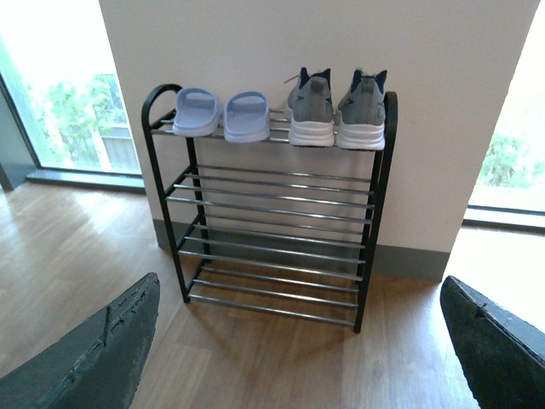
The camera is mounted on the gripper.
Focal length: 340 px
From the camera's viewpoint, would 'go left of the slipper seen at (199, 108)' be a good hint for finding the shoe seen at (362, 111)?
no

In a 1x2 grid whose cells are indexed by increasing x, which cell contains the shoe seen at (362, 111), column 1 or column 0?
column 1

